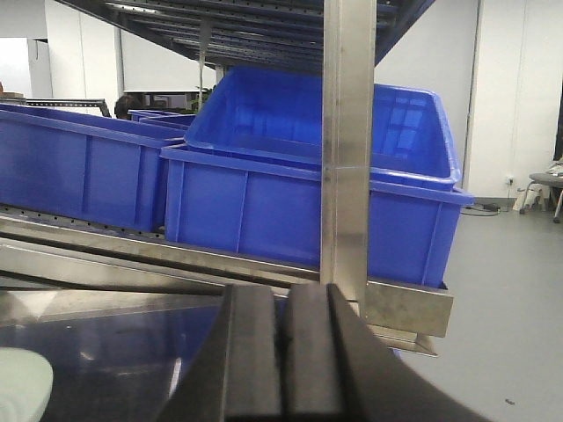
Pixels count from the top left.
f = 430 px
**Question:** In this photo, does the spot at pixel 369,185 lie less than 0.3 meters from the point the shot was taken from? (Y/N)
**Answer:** N

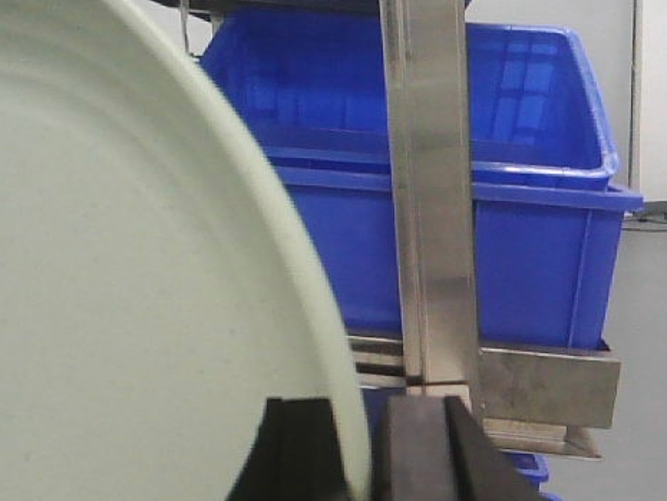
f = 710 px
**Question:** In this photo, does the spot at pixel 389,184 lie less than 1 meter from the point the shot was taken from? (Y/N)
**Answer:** Y

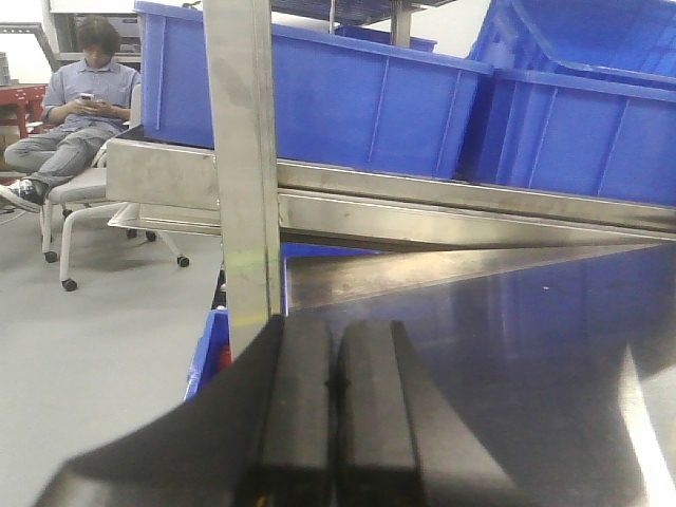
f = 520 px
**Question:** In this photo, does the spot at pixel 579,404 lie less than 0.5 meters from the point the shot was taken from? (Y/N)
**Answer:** Y

